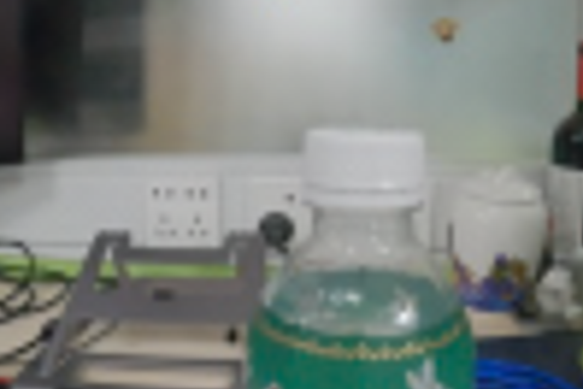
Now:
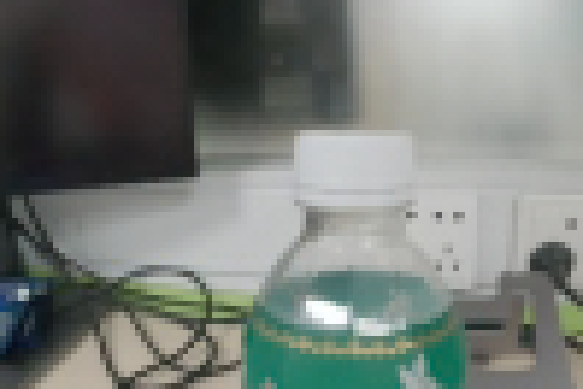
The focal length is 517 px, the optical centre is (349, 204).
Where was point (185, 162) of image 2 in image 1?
[16, 152]
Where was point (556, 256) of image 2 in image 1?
[274, 222]
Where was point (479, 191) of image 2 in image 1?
[220, 174]
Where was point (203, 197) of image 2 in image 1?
[29, 181]
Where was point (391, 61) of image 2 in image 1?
[163, 79]
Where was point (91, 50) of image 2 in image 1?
out of view
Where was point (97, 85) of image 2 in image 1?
out of view
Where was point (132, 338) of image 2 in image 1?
out of view
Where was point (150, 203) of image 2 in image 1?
out of view
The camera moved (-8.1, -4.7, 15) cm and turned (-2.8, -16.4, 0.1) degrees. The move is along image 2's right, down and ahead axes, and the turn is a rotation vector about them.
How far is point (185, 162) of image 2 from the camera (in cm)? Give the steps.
In image 1: (16, 152)
Lens distortion: too large to triangulate
Estimated depth ≈ 38.8 cm
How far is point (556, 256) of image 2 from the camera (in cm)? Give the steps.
In image 1: (274, 222)
Lens distortion: too large to triangulate
Estimated depth ≈ 37.3 cm
